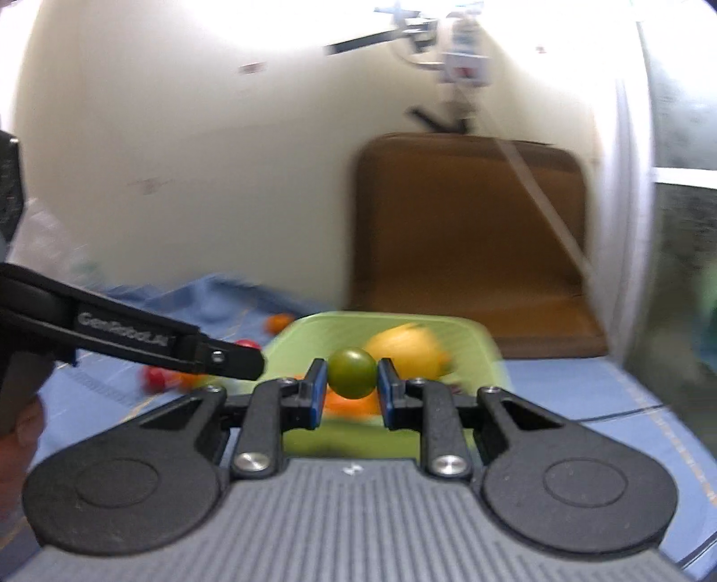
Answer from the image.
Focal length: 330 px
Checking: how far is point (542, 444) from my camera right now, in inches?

Roughly 2 in

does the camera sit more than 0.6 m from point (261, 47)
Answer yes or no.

No

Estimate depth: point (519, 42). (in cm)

Roughly 36 cm

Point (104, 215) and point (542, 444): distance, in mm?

Roughly 687 mm

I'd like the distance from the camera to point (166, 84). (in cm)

Roughly 42 cm

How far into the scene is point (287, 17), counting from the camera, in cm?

Roughly 38 cm

